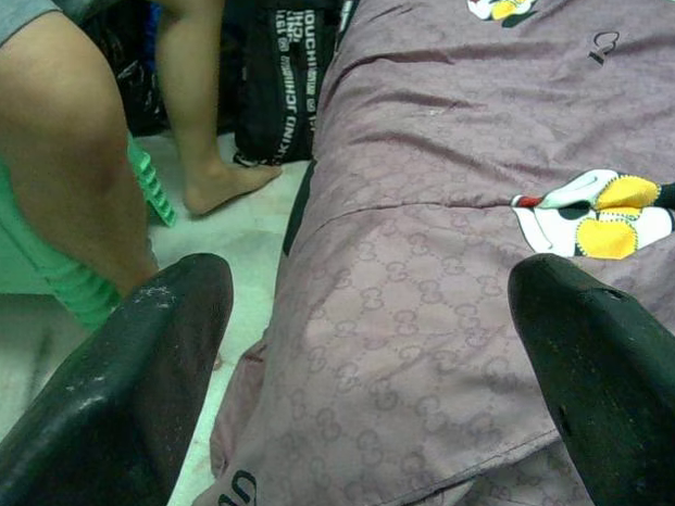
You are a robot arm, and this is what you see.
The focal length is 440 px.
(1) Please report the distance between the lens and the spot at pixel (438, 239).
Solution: Roughly 27.5 centimeters from the viewpoint.
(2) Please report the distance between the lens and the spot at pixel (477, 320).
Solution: Roughly 22.9 centimeters from the viewpoint.
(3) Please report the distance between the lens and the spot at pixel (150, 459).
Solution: Roughly 6.4 centimeters from the viewpoint.
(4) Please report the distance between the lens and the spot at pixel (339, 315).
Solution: Roughly 25.0 centimeters from the viewpoint.
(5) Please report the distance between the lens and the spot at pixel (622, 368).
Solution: Roughly 6.2 centimeters from the viewpoint.
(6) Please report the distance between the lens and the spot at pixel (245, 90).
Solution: Roughly 103.9 centimeters from the viewpoint.
